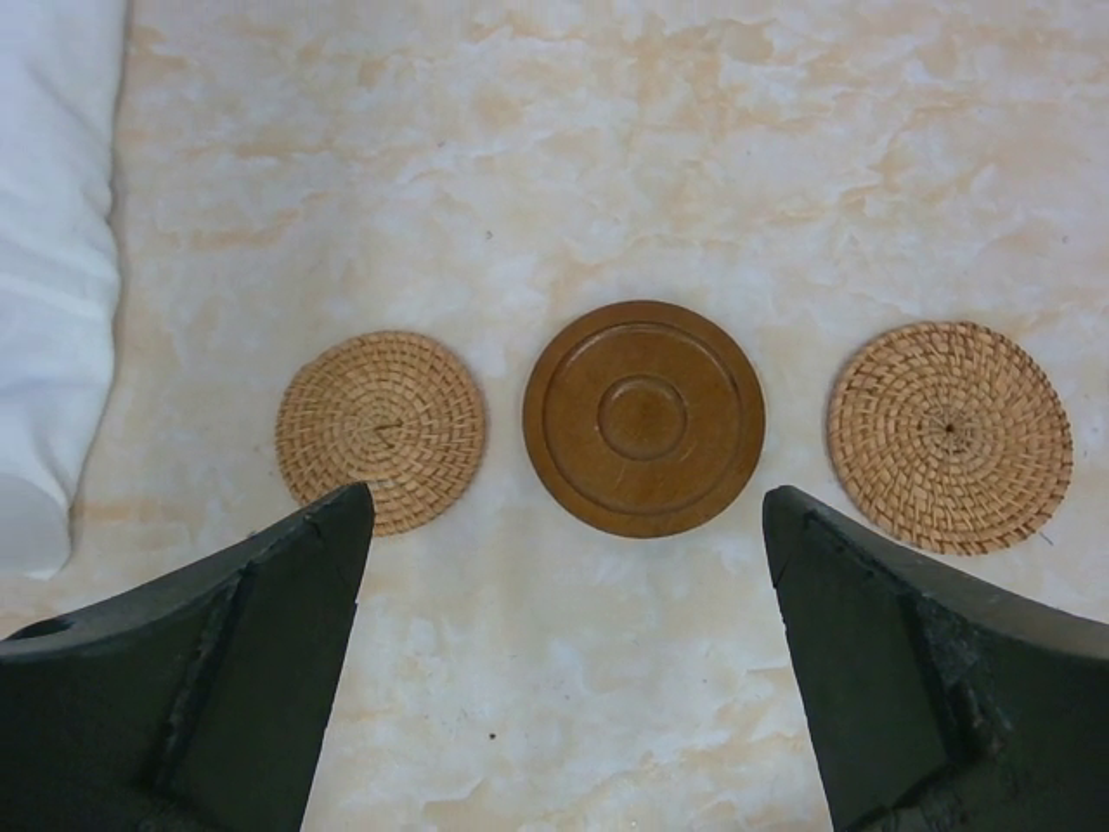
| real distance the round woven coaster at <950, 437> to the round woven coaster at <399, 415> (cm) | 25.1 |
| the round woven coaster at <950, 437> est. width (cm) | 10.7 |
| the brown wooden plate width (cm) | 10.8 |
